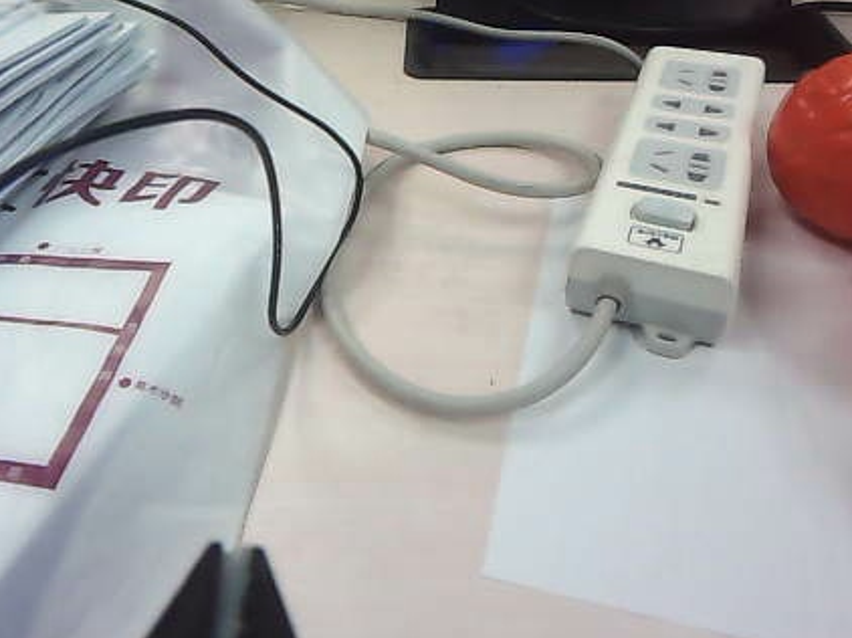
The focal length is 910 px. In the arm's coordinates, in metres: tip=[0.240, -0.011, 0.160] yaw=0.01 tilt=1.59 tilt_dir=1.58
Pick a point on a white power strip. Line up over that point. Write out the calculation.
White power strip: at (671, 184)
Going straight down, the gripper lands: below the picture
Offset right in the picture ~ 0.136 m
Offset up in the picture ~ 0.257 m
Picture right, in the arm's axes = (cos(yaw), sin(yaw)) = (cos(0.01), sin(0.01)) = (1.000, 0.010)
Picture up, in the arm's axes = (-sin(yaw), cos(yaw)) = (-0.010, 1.000)
Move = offset right * picture right + offset up * picture up = 0.136 * (1.000, 0.010) + 0.257 * (-0.010, 1.000) = (0.133, 0.258) m
New position = tip + move = (0.240, -0.011) + (0.133, 0.258) = (0.373, 0.247) m
Length of the move = sqrt(0.133**2 + 0.258**2) = 0.290 m
Lined up to begin with (within 0.02 m)? 0.290 >= 0.02, so no
